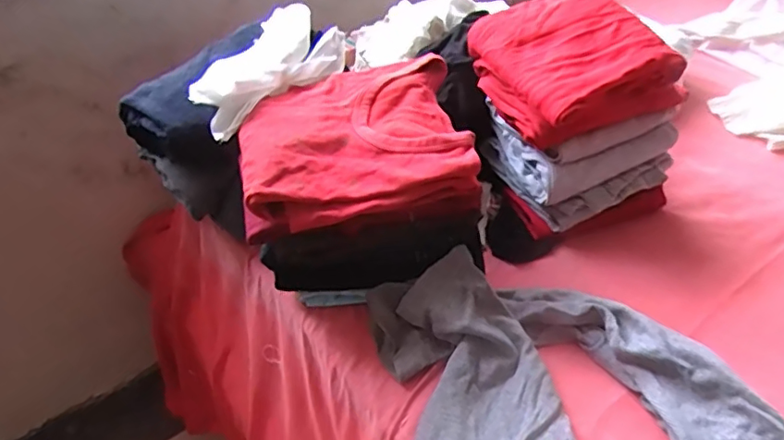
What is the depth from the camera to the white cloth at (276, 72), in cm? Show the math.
Edge pixels: (204, 104), (333, 26)
True size across the view ≈ 18.8 cm
Size in pixels = √((333 - 204)² + (104 - 26)²) = 151 px
Focal length ≈ 570 px
Distance from the camera = focal length · true size / size in pixels = 570 · 18.8 / 151 = 71.0 cm
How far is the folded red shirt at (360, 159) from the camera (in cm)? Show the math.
Edge pixels: (240, 173), (475, 138)
True size across the view ≈ 26.2 cm
Size in pixels = √((475 - 240)² + (173 - 138)²) = 238 px
Distance from the camera = focal length · true size / size in pixels = 570 · 26.2 / 238 = 62.7 cm
